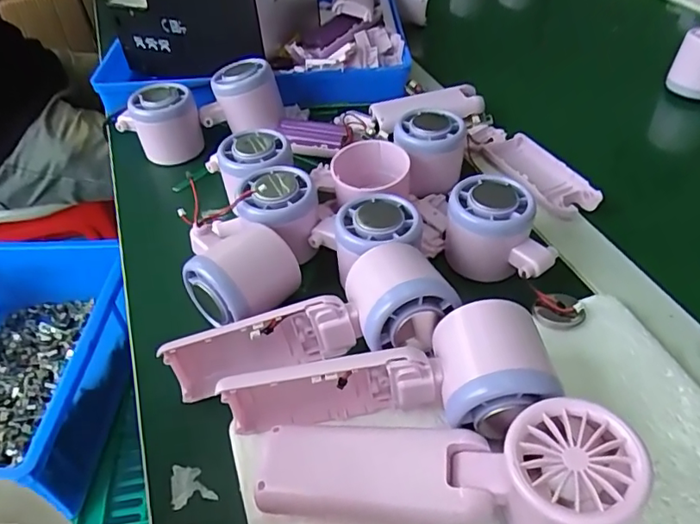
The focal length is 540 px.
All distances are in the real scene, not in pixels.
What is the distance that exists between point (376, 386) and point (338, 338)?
1.46 inches

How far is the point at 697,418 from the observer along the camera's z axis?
282 mm

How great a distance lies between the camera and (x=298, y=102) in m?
0.533

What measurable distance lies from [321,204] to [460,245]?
11.5 centimetres

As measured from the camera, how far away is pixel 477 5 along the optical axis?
0.853 metres

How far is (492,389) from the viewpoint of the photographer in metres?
0.244

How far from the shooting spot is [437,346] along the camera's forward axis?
0.922 ft

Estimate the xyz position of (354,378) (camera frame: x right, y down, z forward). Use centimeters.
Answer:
(0.3, 6.2, 28.8)

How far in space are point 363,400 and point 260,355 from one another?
6.3 cm

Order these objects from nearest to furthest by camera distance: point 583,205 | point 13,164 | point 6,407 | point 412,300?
point 412,300
point 583,205
point 6,407
point 13,164

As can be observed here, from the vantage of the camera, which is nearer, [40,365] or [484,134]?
[484,134]

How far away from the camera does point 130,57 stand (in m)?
0.595

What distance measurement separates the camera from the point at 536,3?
2.890 ft

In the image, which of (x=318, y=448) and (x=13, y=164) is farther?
(x=13, y=164)

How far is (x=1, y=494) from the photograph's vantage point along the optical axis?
0.260 metres

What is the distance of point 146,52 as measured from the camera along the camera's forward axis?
57.1 centimetres

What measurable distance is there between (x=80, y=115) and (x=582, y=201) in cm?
76.0

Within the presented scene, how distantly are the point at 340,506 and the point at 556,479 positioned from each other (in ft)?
0.306

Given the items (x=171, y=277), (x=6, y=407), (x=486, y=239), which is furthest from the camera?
(x=6, y=407)

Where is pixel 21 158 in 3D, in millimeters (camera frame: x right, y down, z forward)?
(-490, -155, 804)

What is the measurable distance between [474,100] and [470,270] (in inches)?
7.90

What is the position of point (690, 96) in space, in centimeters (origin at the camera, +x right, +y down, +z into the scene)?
(33.4, -16.3, 53.0)
